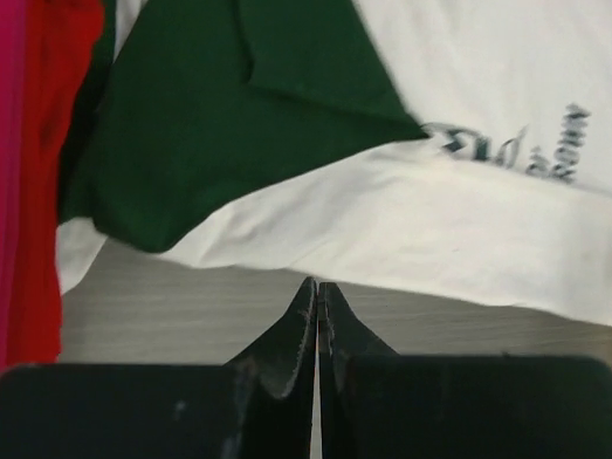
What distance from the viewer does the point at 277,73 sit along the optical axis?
0.303 meters

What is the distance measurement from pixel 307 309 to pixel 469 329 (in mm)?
334

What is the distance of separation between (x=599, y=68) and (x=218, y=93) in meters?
0.379

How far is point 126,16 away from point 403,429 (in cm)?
30.6

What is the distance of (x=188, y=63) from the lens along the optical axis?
283mm

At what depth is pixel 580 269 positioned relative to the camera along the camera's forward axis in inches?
17.81

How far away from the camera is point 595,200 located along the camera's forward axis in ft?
1.484

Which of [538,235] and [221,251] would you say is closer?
[221,251]

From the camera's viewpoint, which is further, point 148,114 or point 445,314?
point 445,314

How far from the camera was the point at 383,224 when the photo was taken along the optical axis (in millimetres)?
353

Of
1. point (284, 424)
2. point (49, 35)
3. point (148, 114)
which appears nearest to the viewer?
point (284, 424)

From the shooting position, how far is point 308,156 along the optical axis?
12.52 inches

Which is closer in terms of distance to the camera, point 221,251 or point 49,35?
point 49,35

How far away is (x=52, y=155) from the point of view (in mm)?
199

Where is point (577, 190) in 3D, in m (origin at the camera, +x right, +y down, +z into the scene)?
(0.270, -0.039, 0.440)

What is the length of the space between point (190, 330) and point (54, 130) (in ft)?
0.529

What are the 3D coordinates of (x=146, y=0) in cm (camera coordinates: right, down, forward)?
(-9.5, -13.7, 28.1)

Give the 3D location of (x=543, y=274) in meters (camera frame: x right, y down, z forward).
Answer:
(0.230, 0.044, 0.430)

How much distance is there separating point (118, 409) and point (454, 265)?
14.99 inches

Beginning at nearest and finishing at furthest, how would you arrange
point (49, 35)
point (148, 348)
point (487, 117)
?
point (49, 35) → point (148, 348) → point (487, 117)

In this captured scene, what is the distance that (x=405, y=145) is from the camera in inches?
13.87

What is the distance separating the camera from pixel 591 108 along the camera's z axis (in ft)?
1.434

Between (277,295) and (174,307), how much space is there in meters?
0.072
